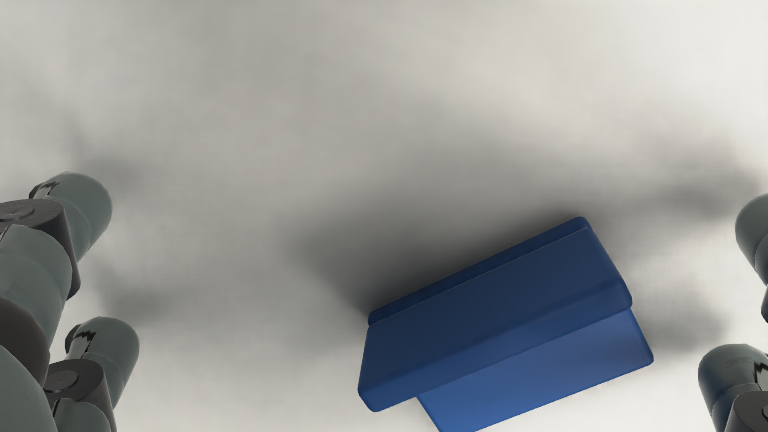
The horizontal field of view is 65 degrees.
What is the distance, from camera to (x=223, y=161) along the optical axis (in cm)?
14.4

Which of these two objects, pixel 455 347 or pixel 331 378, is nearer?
pixel 455 347

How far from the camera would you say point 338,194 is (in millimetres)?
145

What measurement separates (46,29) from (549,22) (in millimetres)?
111

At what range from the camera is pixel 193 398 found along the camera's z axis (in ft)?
0.568

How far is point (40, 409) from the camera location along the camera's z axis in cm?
6.6

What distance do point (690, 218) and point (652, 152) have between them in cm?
2.0

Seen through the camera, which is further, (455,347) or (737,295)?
(737,295)

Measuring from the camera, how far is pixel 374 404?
0.129 m

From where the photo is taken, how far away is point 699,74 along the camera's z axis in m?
0.128

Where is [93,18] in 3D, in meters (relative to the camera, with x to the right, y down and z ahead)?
(-0.064, -0.044, 0.133)

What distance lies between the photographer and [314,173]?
0.143 m

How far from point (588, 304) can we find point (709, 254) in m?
0.049

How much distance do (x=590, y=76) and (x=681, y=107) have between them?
0.021 meters

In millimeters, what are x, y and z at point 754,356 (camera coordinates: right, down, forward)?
(81, 31, 131)

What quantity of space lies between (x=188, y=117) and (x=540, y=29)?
0.268 ft

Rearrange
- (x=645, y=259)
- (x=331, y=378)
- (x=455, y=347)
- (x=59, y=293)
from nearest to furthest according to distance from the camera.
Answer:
(x=59, y=293)
(x=455, y=347)
(x=645, y=259)
(x=331, y=378)

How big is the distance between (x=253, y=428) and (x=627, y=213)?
120mm

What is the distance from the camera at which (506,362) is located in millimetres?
154

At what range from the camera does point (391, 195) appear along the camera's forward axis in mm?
144

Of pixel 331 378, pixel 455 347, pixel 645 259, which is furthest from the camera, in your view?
pixel 331 378

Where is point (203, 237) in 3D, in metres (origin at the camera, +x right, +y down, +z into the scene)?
(-0.046, 0.005, 0.152)
